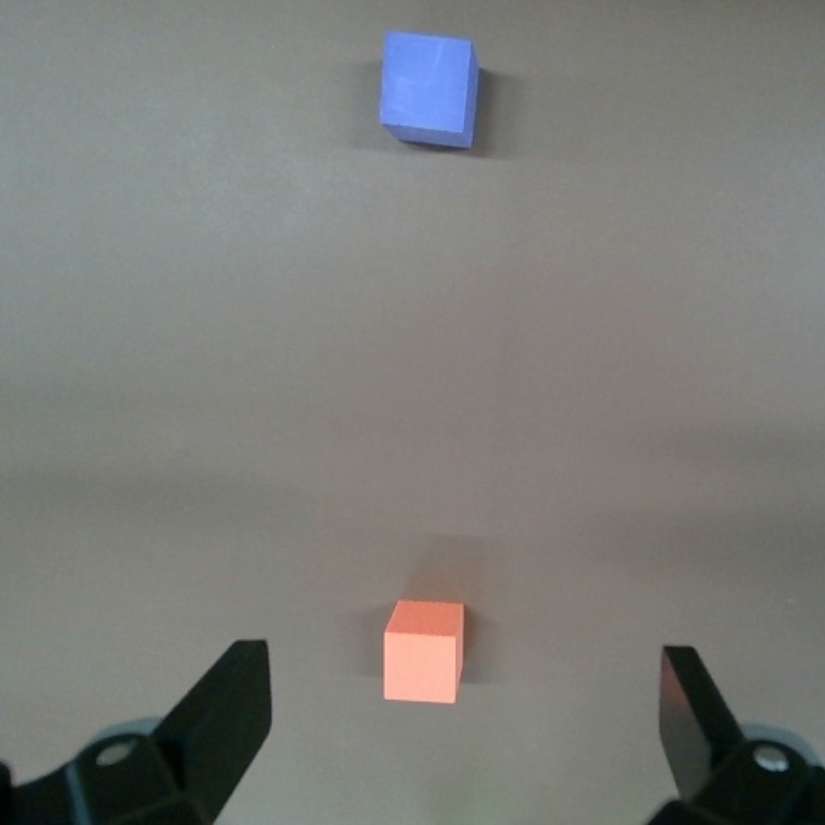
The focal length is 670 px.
**Question:** Quick check: width of the blue block at [432, 73]?
**Answer:** 66 mm.

**Question:** Give your best guess for how wide the orange block at [425, 635] is.
**Answer:** 65 mm.

**Question:** Please report the distance between the lens and the orange block at [425, 635].
**Answer:** 550 mm.

